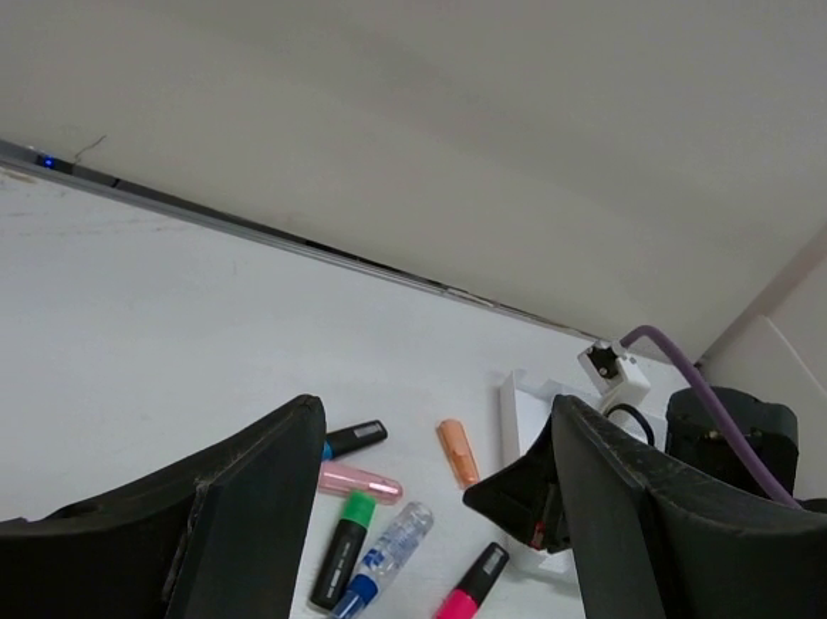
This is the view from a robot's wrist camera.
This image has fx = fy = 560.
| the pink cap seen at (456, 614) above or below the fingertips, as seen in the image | below |
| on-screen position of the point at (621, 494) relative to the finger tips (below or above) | below |
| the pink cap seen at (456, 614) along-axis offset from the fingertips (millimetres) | 37 |
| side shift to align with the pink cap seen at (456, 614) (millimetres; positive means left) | -4 |
